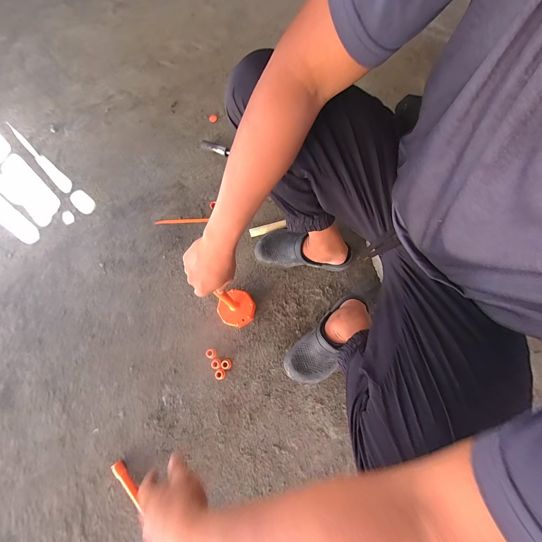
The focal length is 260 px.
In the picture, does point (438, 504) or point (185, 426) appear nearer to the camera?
point (438, 504)

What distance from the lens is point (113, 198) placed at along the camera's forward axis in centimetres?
85.5

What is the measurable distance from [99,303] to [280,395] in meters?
0.602

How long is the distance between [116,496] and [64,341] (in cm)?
43.4

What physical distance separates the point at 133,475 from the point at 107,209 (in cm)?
77.3

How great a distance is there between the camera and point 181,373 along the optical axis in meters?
0.717

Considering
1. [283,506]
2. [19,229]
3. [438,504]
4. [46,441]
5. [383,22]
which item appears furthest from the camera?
[19,229]

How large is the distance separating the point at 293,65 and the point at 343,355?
0.476 meters

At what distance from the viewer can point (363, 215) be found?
451mm

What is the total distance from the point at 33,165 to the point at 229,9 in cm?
97.4

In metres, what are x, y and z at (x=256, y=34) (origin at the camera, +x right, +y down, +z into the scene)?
(-0.060, -0.956, 1.034)

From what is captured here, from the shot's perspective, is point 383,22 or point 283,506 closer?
point 383,22

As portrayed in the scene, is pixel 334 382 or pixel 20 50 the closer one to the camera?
pixel 334 382

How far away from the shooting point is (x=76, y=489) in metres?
0.650

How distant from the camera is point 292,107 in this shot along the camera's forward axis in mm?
276

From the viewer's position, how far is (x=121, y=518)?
2.092ft

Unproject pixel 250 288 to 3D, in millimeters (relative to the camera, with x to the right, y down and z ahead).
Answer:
(-64, 54, 779)

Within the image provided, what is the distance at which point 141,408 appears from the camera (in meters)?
0.695

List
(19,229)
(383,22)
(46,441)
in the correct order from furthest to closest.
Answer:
(19,229) > (46,441) > (383,22)

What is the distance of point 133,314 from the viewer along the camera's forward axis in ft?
2.499

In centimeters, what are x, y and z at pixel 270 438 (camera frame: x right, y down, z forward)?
(-0.1, 44.0, 67.3)

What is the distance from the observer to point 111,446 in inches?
26.49

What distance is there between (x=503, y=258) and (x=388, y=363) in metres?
0.178
